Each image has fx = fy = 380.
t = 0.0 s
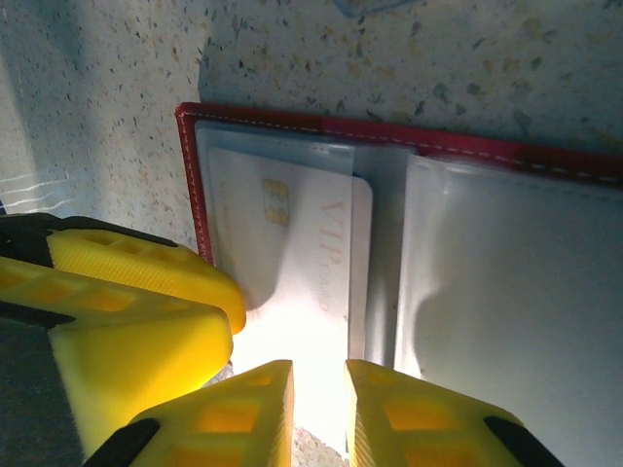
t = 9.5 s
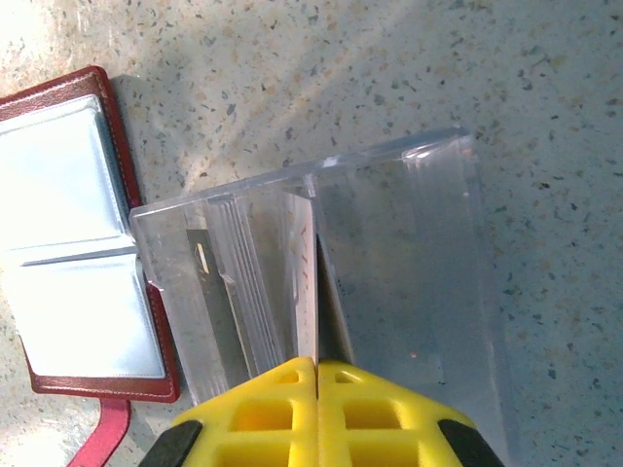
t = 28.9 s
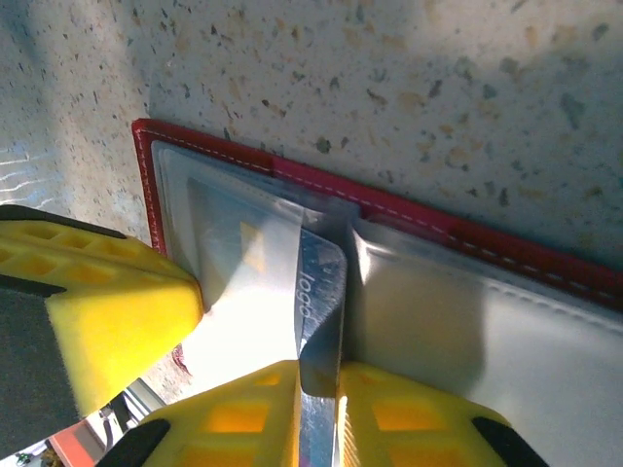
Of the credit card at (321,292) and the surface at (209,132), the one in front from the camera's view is the credit card at (321,292).
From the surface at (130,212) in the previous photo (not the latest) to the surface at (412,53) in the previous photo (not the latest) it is 13 centimeters.
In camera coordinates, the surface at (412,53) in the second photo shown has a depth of 12 centimeters.
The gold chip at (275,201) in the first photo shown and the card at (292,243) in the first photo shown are 1 centimeter apart.
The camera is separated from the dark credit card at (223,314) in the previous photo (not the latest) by 16 centimeters.
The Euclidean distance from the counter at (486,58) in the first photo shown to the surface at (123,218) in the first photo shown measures 20 centimeters.
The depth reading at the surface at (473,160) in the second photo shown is 12 centimeters.
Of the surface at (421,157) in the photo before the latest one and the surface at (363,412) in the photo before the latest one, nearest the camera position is the surface at (363,412) in the photo before the latest one.
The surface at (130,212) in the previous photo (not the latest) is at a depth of 17 centimeters.
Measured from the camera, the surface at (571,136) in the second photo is 11 centimeters away.
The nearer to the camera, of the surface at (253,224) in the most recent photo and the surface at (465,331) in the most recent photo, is the surface at (465,331) in the most recent photo.
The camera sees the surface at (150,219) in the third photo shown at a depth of 13 centimeters.
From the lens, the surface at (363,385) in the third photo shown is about 8 centimeters away.
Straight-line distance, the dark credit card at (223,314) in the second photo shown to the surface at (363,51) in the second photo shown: 12 centimeters.
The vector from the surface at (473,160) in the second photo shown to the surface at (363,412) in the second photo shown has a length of 9 centimeters.
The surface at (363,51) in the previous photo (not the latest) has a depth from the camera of 13 centimeters.
